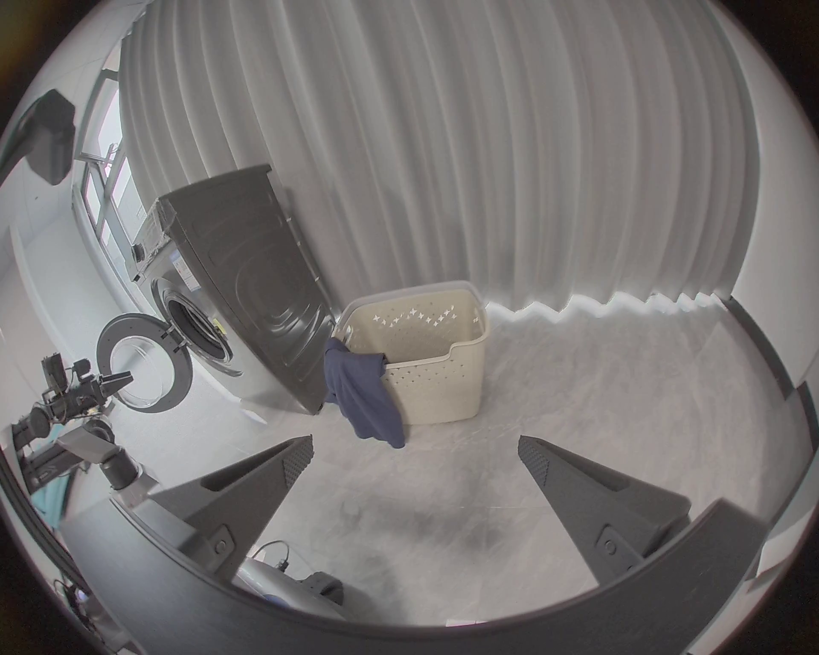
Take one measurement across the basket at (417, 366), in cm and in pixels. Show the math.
Actual span ≈ 41.1 cm
Endpoints: (403, 289), (428, 423)
Apparent span = √((428 − 403)² + (423 − 289)²) = 136 px
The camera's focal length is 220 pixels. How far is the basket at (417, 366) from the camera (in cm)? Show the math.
Depth = focal length × actual span / apparent span = 220 × 41.1 / 136 = 66.5 cm
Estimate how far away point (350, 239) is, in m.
0.935
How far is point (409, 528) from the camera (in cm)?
44.6
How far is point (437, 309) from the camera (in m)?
0.667
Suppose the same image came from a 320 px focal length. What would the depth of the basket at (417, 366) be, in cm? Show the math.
Depth = focal length × actual span / apparent span = 320 × 41.1 / 136 = 96.7 cm
